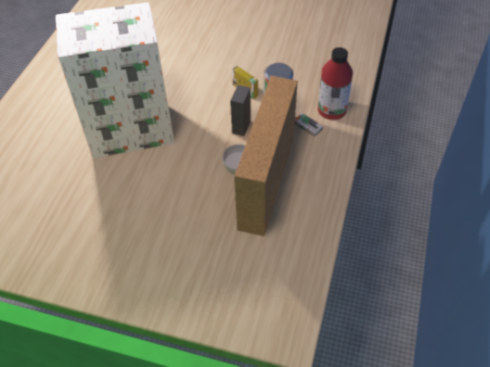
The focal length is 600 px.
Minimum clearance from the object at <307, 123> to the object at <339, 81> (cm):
2.6 cm
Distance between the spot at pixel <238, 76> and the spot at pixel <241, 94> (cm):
11.8 cm
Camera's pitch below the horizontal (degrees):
54 degrees
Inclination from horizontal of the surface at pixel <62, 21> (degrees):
0 degrees
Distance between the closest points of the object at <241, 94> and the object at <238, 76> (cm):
5.6 cm
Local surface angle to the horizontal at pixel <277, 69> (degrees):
0 degrees
